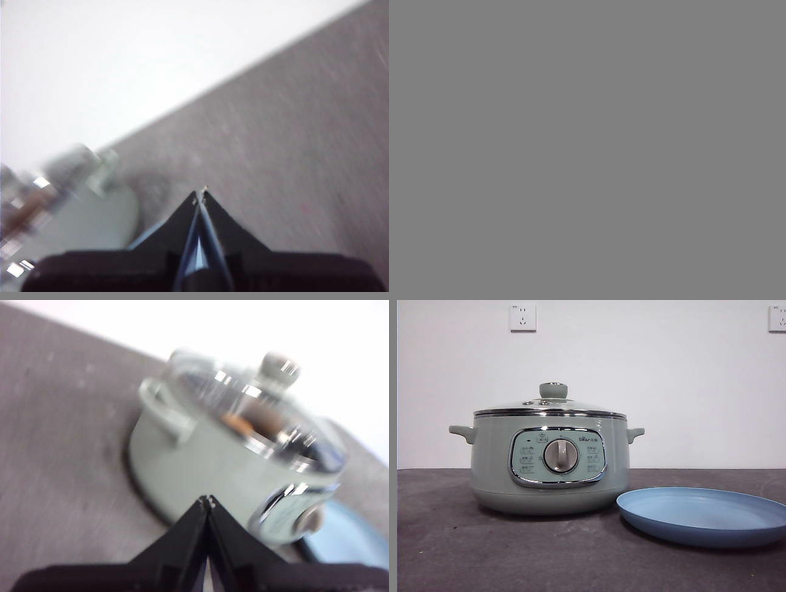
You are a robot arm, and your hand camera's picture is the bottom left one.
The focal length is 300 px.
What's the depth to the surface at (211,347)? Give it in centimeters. 83.0 centimeters
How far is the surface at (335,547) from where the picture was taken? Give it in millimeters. 438 millimeters
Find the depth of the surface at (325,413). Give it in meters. 1.062 meters
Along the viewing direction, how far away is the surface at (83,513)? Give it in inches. 11.9 inches
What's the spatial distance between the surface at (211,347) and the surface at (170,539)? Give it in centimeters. 79.8 centimeters
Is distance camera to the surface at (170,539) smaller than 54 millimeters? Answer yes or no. no
